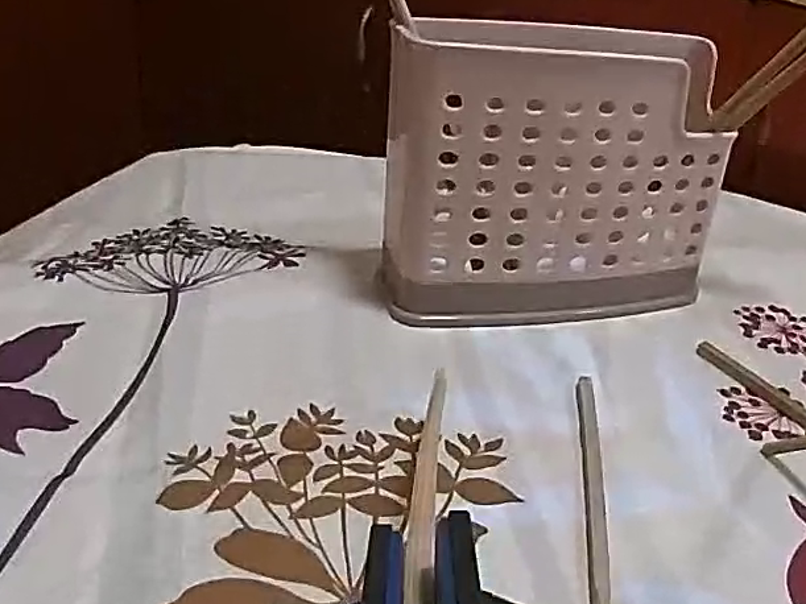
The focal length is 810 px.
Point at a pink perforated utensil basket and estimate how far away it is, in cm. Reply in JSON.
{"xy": [552, 183], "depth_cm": 38.6}
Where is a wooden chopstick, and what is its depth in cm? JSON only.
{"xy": [434, 409], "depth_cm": 35.5}
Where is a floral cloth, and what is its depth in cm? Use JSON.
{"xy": [31, 493], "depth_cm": 29.4}
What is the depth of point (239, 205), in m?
0.564
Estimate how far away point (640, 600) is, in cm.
27.5
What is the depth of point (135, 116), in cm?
100.6
